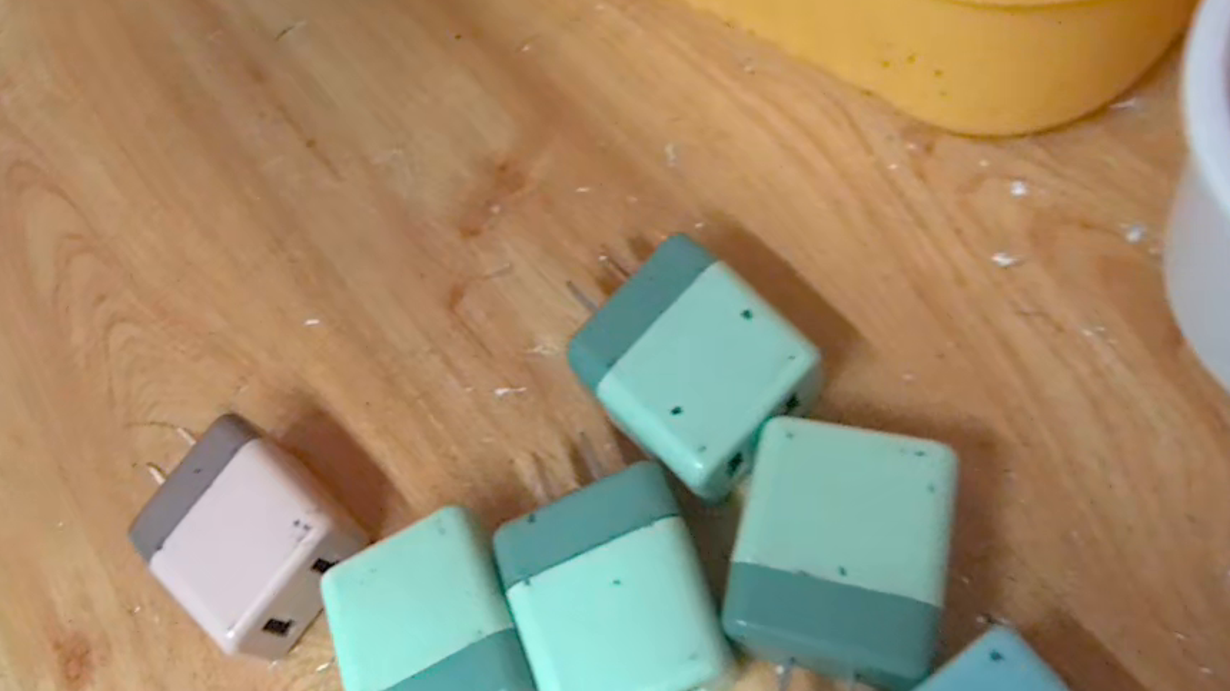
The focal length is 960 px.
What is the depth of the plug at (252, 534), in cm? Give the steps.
Real span ≈ 4.2 cm
Endpoints: (181, 606), (309, 478)
Span in the image = √((309 - 181)² + (606 - 478)²) = 181 px
Depth = focal length × real span / span in the image = 960 × 4.2 / 181 = 22.3 cm
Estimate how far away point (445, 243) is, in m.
0.277
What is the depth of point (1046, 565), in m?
0.206
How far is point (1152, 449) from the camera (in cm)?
20.7
